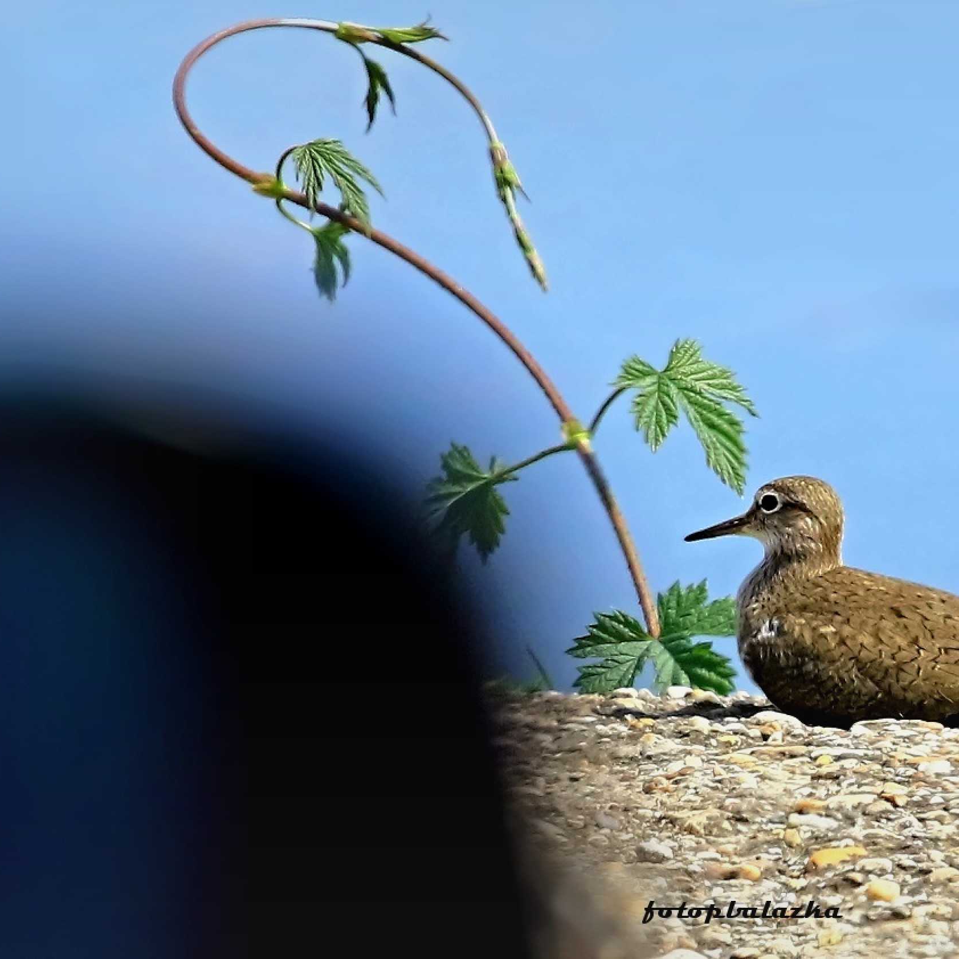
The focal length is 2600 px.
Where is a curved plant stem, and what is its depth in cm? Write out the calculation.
Location: (416, 263)
Opposite edges: (221, 33), (656, 635)
Span in pixels = √((656 - 221)² + (635 - 33)²) = 743 px
Physical span ≈ 25.6 cm
Depth = focal length · physical span / span in pixels = 2600 · 25.6 / 743 = 89.6 cm
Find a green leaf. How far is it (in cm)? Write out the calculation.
Location: (641, 648)
Opposite edges: (568, 649), (731, 671)
Span in pixels = √((731 - 568)² + (671 - 649)²) = 164 px
Physical span ≈ 6.0 cm
Depth = focal length · physical span / span in pixels = 2600 · 6.0 / 164 = 95.1 cm
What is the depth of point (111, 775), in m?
0.776
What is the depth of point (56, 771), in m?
0.774
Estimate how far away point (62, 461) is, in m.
0.795
